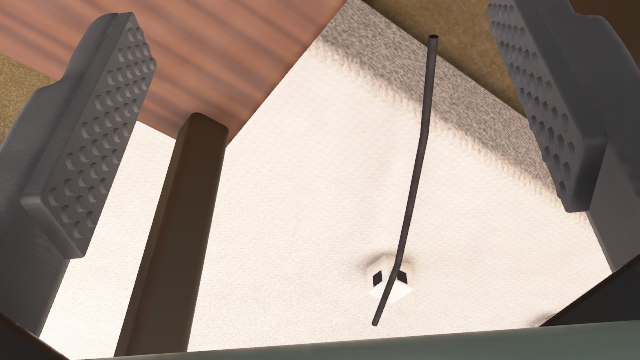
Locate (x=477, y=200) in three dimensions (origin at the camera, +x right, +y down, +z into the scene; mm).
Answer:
(362, 47, 1269)

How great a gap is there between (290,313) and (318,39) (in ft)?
2.942

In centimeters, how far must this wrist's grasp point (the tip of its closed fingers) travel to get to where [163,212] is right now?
32.7

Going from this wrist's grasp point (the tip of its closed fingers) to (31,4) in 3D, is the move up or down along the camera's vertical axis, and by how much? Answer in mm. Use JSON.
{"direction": "up", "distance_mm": 100}

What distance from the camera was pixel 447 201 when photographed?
127.2 cm

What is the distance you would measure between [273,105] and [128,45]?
37.95 inches

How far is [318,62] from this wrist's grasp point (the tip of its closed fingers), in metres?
0.901

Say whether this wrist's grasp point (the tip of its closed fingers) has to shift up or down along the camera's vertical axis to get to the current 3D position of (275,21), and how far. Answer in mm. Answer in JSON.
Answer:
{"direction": "up", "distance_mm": 89}

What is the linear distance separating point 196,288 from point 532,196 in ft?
3.412

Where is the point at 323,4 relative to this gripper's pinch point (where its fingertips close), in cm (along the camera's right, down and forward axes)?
(0.5, -9.9, 30.4)

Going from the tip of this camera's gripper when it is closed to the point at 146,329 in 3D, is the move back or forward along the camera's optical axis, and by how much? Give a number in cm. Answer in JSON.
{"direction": "forward", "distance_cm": 22.5}

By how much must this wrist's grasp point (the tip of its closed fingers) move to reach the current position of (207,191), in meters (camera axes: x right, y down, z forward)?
(-0.091, 0.048, 0.328)

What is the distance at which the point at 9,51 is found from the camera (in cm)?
46.6

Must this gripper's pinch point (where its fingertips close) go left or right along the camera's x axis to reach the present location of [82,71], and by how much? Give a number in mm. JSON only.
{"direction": "left", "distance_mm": 46}

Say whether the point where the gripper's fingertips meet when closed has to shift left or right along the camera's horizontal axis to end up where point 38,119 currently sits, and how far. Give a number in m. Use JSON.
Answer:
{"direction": "left", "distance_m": 0.049}

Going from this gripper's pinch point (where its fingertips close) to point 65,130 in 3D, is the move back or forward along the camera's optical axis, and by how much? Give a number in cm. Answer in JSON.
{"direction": "back", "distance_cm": 3.2}

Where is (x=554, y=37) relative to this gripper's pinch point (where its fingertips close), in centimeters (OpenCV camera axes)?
(4.2, 1.4, -3.5)

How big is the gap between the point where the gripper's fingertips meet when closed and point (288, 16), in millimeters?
326

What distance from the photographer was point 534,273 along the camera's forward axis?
4.823ft

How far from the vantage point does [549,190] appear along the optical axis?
4.207 feet
